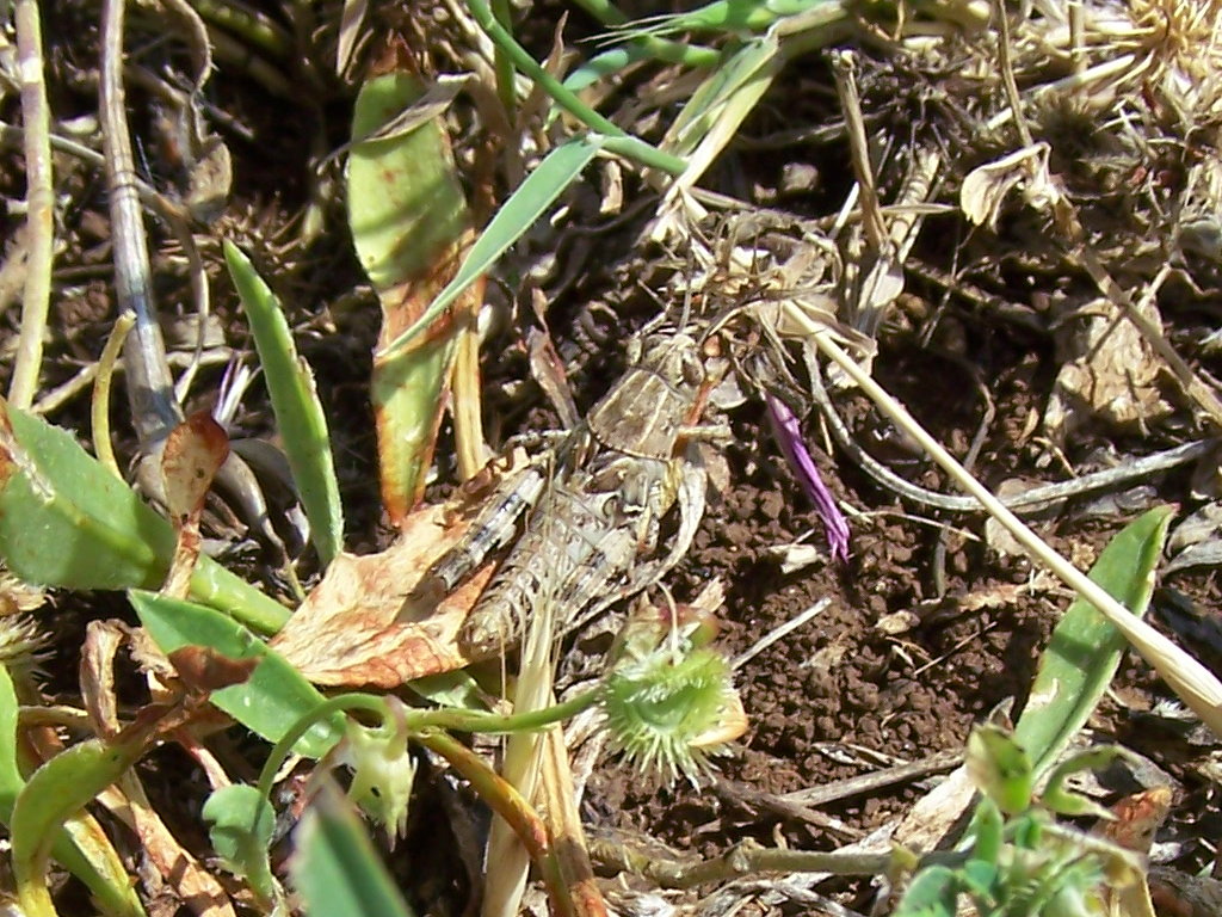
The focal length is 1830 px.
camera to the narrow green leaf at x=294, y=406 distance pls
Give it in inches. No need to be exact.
6 in.

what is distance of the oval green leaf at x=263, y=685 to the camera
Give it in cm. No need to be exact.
14 cm.

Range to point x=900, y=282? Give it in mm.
175 mm.

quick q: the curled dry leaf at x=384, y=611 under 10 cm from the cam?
No.

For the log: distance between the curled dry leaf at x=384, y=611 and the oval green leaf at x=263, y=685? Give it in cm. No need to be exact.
2 cm.

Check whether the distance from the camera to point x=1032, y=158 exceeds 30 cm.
No.

